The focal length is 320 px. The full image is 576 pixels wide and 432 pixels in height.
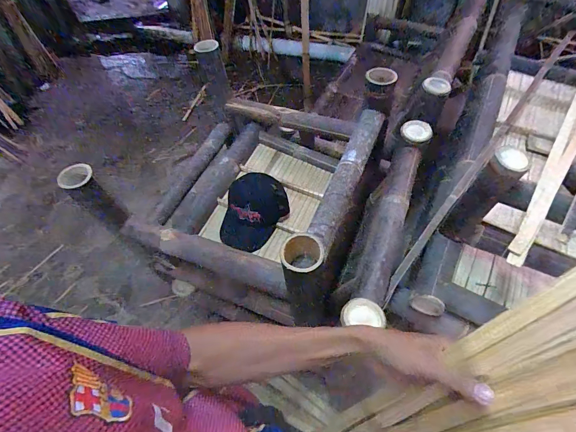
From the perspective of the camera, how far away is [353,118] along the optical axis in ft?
3.286

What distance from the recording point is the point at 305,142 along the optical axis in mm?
1103

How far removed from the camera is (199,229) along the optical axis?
0.947m

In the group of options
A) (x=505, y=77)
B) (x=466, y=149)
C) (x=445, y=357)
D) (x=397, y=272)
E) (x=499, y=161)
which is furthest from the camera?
(x=505, y=77)

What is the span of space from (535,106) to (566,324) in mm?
1200

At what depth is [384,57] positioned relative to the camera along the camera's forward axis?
175.9cm

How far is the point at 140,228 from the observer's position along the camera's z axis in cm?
82.9

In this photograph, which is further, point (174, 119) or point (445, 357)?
point (174, 119)

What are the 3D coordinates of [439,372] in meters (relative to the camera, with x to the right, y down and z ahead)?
(0.167, 0.172, 0.349)

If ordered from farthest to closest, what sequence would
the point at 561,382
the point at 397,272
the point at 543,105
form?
1. the point at 543,105
2. the point at 397,272
3. the point at 561,382

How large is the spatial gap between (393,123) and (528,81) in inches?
22.93

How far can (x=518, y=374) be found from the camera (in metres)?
0.307

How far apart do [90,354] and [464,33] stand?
1.585 meters

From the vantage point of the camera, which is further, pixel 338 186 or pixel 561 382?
pixel 338 186

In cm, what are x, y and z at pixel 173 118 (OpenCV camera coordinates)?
(-41.0, -34.7, 114.0)

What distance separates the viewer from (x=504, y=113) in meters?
1.159

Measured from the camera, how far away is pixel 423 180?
862 mm

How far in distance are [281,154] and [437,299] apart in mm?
665

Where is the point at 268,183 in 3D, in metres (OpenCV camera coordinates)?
(-0.059, -0.100, 0.971)

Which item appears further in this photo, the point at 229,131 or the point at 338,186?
the point at 229,131

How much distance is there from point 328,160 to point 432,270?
1.545 feet

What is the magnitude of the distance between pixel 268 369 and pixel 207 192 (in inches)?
29.70

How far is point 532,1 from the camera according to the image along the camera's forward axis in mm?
1725
